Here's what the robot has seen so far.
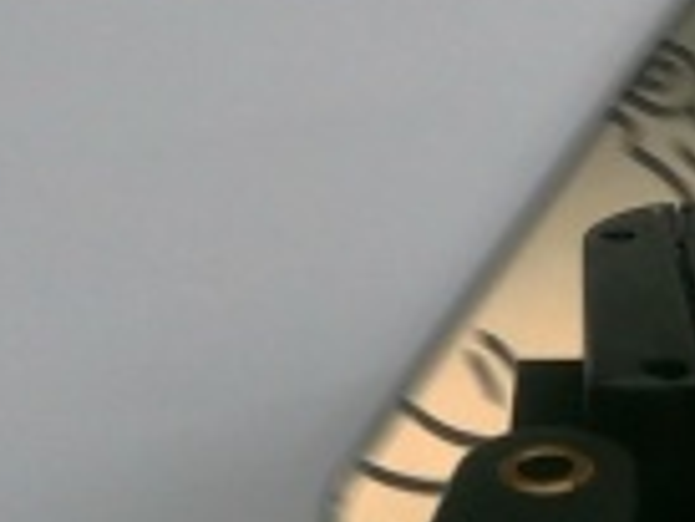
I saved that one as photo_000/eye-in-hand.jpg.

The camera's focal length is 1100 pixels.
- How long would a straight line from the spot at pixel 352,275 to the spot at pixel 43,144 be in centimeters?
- Approximately 5.3 cm.
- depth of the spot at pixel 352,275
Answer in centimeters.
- Approximately 16.4 cm.
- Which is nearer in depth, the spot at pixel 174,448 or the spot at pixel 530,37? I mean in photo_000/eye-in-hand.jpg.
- The spot at pixel 174,448.
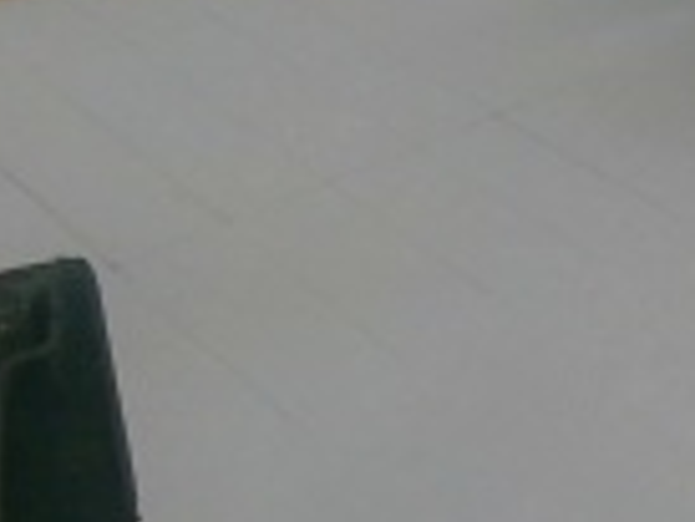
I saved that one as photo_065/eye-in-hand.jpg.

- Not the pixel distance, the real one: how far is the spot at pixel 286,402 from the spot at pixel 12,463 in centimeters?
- Approximately 15.8 cm.
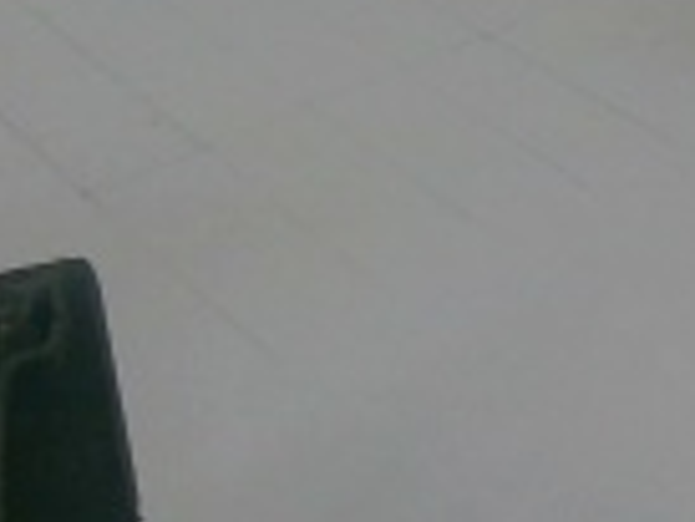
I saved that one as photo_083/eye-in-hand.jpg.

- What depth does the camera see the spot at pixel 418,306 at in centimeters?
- Approximately 23.6 cm.
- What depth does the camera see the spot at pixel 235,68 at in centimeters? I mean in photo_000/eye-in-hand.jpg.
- Approximately 18.8 cm.
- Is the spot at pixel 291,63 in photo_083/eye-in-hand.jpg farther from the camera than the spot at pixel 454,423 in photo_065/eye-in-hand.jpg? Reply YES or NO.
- YES.
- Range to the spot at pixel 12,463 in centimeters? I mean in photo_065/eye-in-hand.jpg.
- Approximately 7.9 cm.
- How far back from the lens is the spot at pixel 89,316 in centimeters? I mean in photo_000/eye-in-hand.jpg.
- Approximately 16.5 cm.
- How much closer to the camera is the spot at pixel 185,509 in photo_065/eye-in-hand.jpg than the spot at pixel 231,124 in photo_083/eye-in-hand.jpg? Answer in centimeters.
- 8.0 cm.
